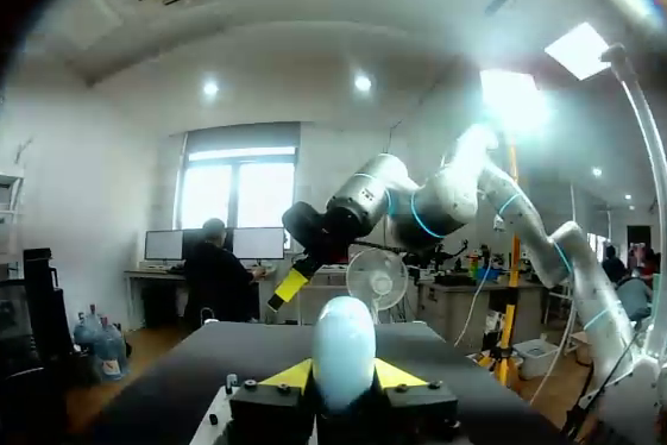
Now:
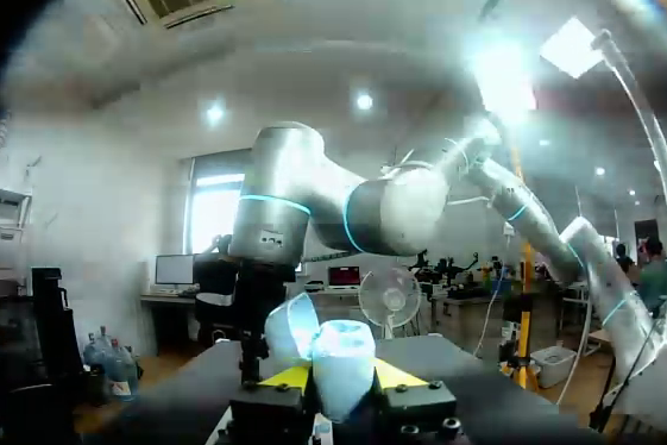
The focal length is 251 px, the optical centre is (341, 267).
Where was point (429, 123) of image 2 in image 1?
[428, 108]
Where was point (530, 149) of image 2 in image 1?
[528, 145]
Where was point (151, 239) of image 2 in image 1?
[141, 215]
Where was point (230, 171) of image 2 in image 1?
[223, 147]
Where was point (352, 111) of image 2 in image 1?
[351, 92]
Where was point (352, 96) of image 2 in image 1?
[351, 77]
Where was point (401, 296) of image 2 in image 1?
[388, 281]
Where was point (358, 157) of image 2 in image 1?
[354, 139]
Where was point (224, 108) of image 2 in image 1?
[221, 86]
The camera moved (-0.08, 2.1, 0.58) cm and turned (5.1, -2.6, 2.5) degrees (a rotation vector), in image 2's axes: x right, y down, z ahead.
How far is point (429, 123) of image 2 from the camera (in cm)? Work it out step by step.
Match in image 1: (428, 108)
Lens distortion: too large to triangulate
Depth: about 240.1 cm
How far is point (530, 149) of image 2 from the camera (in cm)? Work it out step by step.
Match in image 1: (528, 145)
Lens distortion: too large to triangulate
Depth: about 230.1 cm
